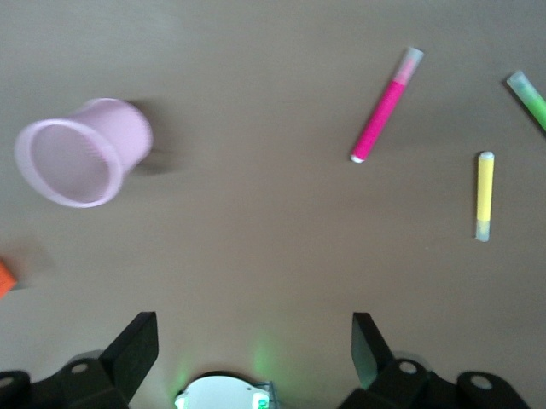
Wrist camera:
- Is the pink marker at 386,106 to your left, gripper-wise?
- Nope
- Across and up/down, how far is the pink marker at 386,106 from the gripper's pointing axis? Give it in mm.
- Go 134 mm right and 158 mm up.
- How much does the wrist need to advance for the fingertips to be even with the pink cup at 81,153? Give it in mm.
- 226 mm forward.
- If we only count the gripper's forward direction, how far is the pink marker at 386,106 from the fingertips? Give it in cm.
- 22.1 cm from the fingertips.
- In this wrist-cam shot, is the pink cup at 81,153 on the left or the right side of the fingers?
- That's left.
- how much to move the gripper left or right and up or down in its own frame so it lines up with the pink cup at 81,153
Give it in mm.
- You'd move 215 mm left and 106 mm up.
